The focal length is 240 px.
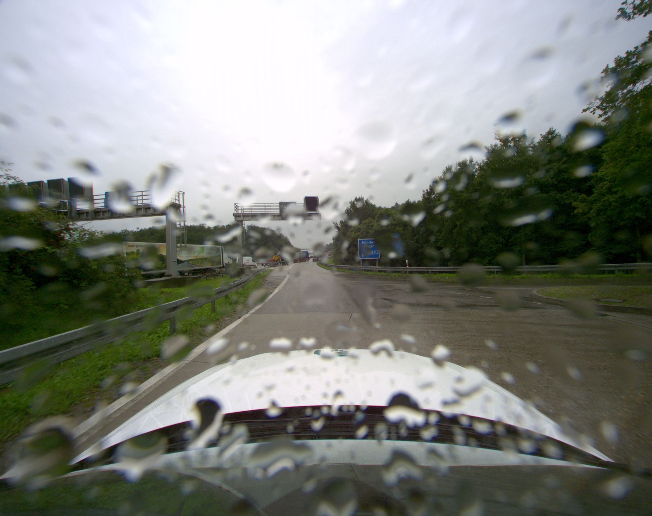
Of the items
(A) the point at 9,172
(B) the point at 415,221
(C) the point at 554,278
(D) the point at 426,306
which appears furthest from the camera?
(B) the point at 415,221

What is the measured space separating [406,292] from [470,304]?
10.1 feet

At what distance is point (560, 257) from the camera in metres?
24.0

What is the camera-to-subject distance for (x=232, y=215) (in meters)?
24.6

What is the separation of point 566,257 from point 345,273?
21.7 m

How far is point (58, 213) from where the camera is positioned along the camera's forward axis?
523 cm

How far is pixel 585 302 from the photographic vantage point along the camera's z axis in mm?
6834

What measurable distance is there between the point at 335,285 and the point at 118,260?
9552mm

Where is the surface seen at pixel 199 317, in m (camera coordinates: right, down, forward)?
(-3.35, 1.54, 6.25)

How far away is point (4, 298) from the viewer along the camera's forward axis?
4.36 metres

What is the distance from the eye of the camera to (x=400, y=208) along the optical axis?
59.0 meters

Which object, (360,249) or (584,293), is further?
(360,249)

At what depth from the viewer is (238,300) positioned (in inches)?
348

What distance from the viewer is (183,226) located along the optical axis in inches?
750

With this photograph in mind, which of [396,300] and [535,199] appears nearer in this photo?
[396,300]

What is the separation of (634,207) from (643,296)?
14.8 meters

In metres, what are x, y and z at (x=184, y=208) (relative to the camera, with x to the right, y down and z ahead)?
(-11.46, -3.66, 19.07)

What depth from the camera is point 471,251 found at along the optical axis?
111ft

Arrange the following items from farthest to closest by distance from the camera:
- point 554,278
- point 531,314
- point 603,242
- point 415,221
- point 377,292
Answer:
point 415,221 > point 603,242 > point 554,278 > point 377,292 > point 531,314

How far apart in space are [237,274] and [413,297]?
18084 mm

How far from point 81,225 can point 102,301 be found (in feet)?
6.68

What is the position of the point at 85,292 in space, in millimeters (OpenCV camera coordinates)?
(-6284, 910, 6265)

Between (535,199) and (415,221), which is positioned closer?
(535,199)
